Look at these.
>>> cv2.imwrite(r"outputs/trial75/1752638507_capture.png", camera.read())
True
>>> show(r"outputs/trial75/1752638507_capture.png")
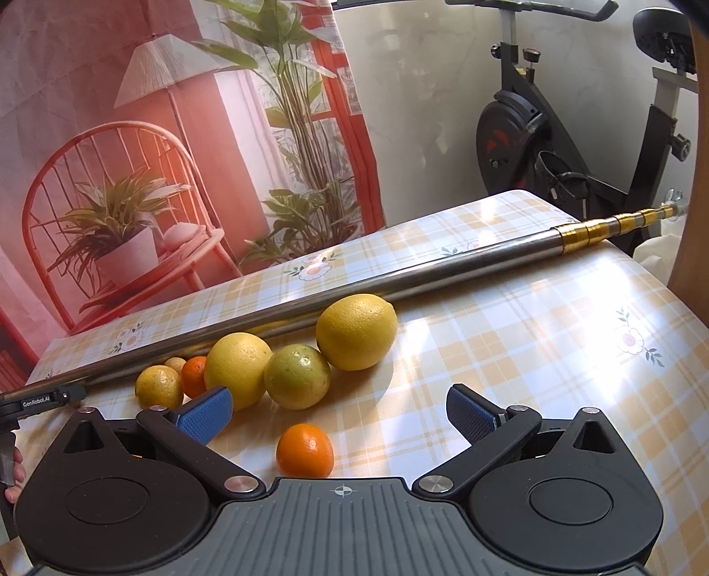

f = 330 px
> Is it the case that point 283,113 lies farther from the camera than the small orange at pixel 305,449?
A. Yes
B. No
A. Yes
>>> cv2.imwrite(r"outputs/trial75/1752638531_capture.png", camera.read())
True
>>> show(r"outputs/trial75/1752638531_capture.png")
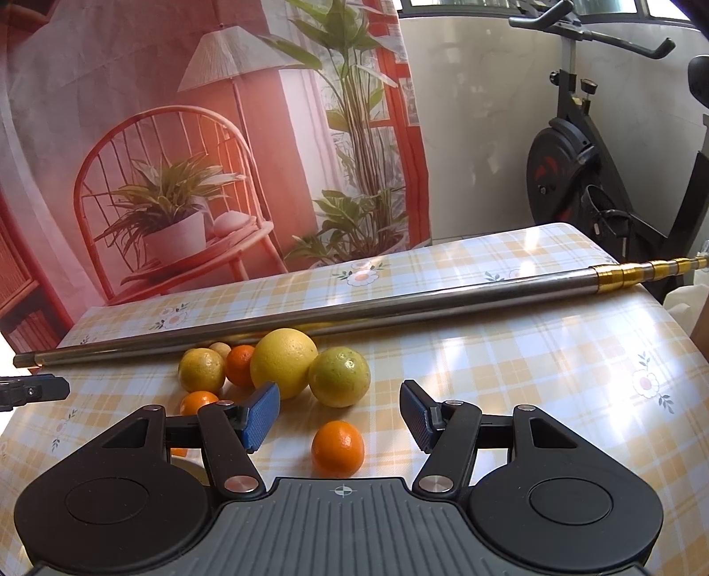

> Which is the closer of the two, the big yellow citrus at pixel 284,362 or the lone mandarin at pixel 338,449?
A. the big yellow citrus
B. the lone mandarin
B. the lone mandarin
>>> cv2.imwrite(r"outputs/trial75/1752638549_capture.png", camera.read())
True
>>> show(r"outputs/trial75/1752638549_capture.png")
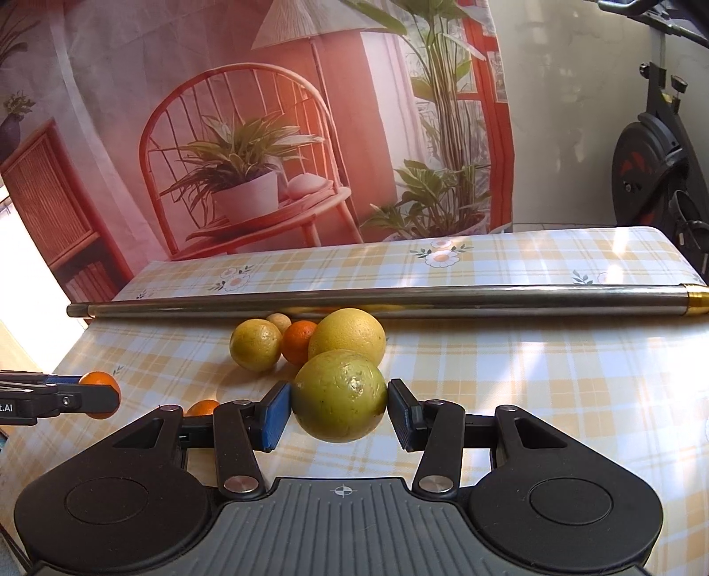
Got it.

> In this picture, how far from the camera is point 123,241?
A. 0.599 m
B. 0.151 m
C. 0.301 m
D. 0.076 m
A. 0.599 m
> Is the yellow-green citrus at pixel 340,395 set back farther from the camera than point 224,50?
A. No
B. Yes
A. No
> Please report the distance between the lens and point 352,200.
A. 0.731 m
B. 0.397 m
A. 0.731 m
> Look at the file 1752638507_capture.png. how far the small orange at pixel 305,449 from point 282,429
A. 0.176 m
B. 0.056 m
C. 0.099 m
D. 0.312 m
B. 0.056 m
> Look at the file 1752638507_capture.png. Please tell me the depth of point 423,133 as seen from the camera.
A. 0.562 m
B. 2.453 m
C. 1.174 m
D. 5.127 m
C. 1.174 m
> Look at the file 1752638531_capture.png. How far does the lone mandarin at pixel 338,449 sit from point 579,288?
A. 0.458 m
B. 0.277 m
B. 0.277 m
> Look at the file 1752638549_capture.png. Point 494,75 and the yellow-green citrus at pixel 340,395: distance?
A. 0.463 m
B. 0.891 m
B. 0.891 m
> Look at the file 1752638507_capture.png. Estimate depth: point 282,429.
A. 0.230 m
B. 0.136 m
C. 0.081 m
A. 0.230 m
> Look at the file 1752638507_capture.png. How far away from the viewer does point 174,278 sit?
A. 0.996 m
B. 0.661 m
B. 0.661 m
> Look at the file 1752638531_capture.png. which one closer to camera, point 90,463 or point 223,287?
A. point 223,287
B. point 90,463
B. point 90,463
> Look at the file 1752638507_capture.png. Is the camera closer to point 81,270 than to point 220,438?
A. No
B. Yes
A. No
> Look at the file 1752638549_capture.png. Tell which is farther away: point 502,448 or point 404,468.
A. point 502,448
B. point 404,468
B. point 404,468
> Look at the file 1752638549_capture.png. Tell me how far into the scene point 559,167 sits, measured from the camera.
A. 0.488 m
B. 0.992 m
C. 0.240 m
B. 0.992 m
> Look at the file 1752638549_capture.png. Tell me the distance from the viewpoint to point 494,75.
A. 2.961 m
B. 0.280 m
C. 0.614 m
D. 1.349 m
C. 0.614 m
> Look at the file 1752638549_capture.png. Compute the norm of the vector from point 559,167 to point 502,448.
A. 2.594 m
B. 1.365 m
B. 1.365 m
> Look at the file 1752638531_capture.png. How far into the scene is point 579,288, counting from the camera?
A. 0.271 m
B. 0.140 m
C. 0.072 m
A. 0.271 m
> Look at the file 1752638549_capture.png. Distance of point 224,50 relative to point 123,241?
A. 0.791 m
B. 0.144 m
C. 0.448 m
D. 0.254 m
C. 0.448 m
